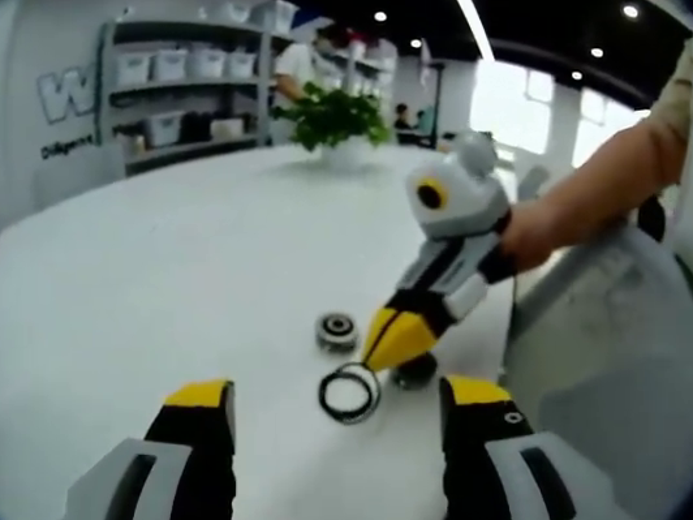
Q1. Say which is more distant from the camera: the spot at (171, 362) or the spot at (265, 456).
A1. the spot at (171, 362)

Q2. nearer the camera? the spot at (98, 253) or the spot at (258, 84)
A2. the spot at (98, 253)

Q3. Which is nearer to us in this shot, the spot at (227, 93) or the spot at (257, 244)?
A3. the spot at (257, 244)

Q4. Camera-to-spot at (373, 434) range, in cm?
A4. 18 cm

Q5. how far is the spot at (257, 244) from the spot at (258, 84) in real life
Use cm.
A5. 225 cm

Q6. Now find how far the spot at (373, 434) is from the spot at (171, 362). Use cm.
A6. 19 cm

